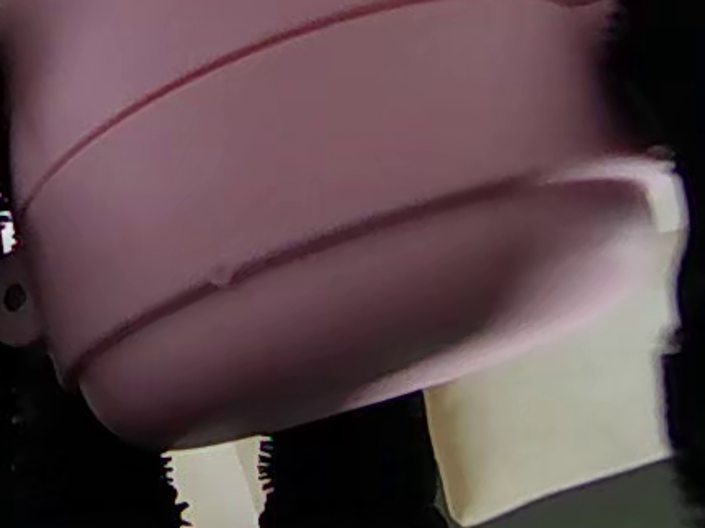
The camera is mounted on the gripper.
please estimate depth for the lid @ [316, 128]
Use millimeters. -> 77 mm
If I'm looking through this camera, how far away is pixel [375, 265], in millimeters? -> 78 mm
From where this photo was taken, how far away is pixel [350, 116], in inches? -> 3.0 in
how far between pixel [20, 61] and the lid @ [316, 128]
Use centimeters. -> 3.3 cm
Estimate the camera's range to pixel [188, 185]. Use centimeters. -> 7.7 cm
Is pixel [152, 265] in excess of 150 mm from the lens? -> no
